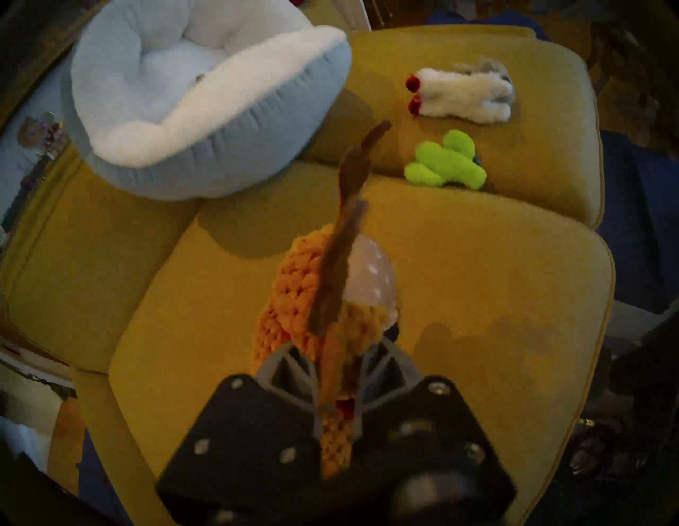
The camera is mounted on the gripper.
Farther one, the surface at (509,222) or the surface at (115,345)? The surface at (115,345)
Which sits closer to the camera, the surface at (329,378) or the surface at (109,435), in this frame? The surface at (329,378)
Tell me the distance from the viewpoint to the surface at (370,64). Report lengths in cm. 55.2 cm
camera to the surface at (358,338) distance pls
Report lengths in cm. 9.5 cm
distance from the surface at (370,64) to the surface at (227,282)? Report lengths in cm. 57.9 cm
